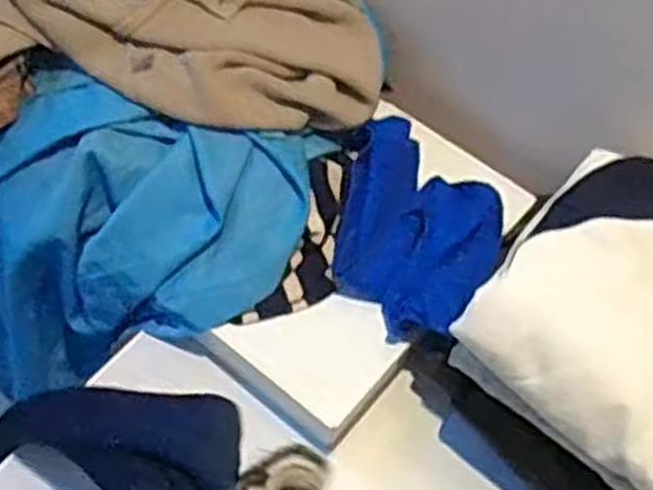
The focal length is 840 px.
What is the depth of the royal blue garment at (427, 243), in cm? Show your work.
Edges: (395, 116), (395, 342)
Real size ≈ 19.8 cm
Apparent size = 342 - 116 = 226 px
Distance from the camera = focal length * real size / apparent size = 840 * 19.8 / 226 = 73.6 cm
